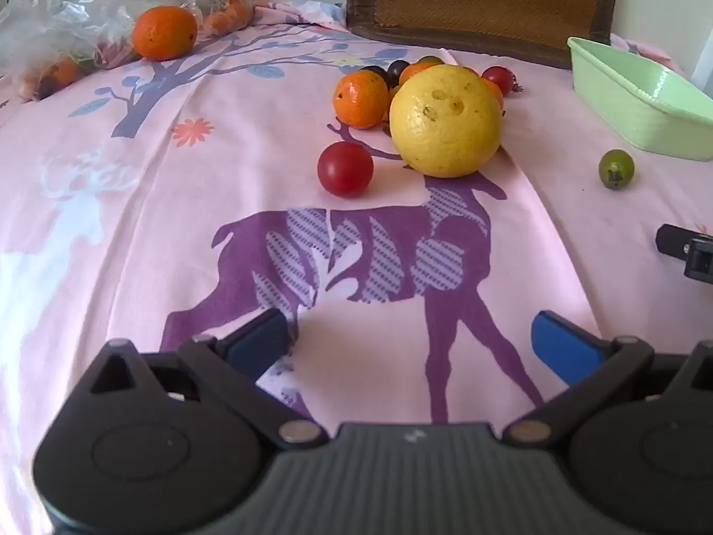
| true width of the small red tomato at column 345, row 165 | 29 millimetres |
| point-to-point distance the large orange at column 165, row 31–the small red tomato at column 345, row 165 | 289 millimetres |
